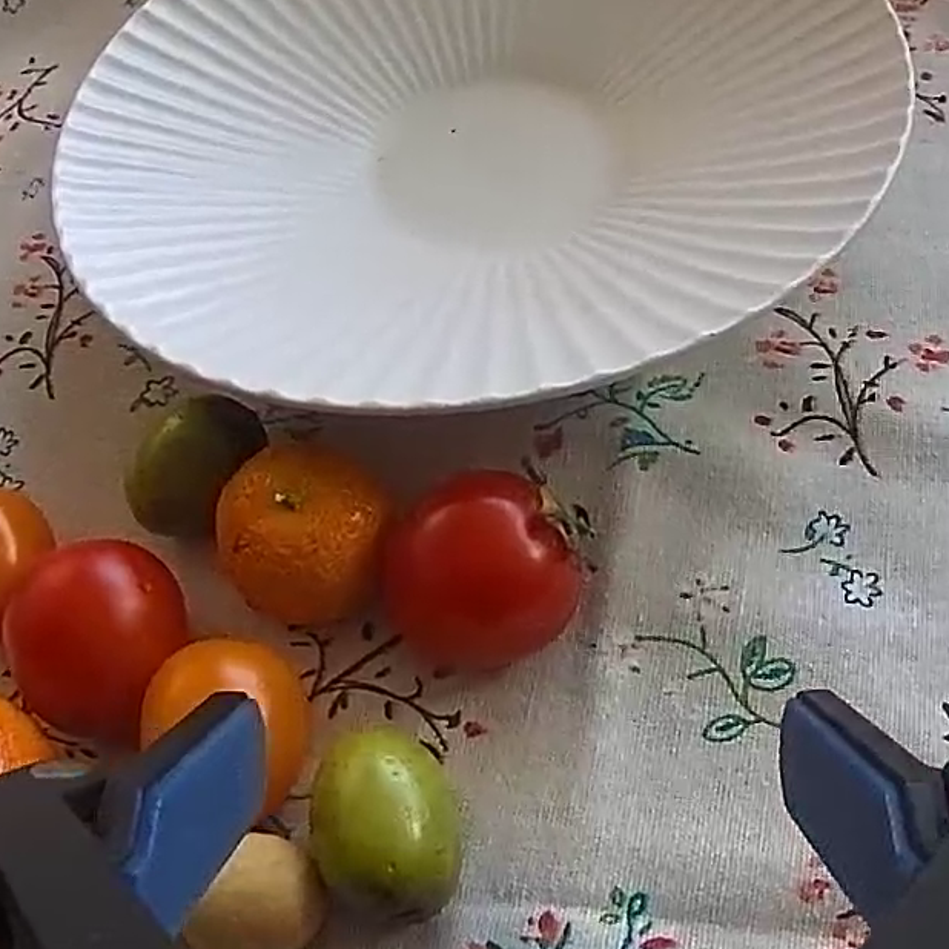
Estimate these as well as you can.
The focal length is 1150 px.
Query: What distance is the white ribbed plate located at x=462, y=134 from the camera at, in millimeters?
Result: 308 mm.
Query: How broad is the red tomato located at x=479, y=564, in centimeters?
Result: 3.7 cm.
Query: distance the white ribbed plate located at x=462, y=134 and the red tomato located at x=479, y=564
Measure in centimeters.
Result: 14.6 cm.
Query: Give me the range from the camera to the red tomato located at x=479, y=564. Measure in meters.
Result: 0.209 m.
